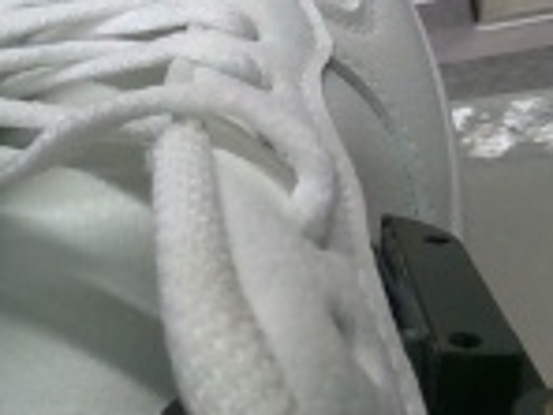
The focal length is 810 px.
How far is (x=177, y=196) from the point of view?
80 millimetres

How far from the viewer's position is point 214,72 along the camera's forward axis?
9.8 centimetres

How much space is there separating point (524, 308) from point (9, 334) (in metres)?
0.154

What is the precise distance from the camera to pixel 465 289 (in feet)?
0.300

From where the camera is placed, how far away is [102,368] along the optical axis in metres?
0.094

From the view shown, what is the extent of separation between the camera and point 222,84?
9.5 centimetres

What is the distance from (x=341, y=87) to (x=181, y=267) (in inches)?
2.44

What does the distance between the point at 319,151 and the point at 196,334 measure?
0.097 ft

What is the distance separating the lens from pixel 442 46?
68.57 inches

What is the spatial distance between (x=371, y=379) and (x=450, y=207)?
9.3cm

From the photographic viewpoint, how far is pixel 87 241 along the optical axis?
97mm

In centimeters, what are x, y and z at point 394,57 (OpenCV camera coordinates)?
(2.2, -2.7, 15.0)

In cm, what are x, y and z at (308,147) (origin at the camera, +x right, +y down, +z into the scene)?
(0.4, -0.7, 9.0)

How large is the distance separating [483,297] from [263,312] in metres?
0.030

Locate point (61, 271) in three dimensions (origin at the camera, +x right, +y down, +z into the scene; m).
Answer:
(-0.026, 0.008, 0.096)

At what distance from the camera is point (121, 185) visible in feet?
0.322

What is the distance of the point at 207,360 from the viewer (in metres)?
0.067

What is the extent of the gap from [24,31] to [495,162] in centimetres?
16.7
